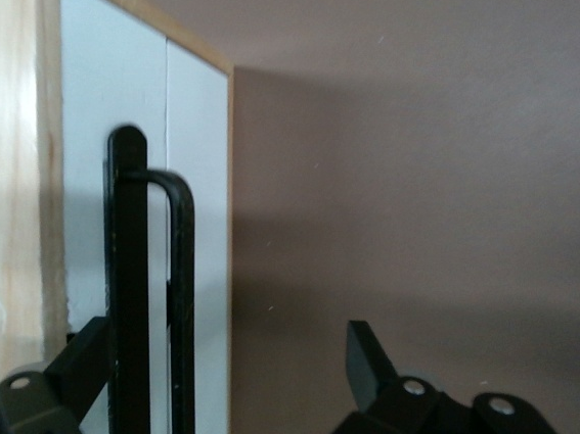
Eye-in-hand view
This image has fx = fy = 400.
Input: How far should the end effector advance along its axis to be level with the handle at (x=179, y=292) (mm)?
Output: 14 millimeters.
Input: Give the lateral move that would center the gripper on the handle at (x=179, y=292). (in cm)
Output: 2.4 centimeters left.
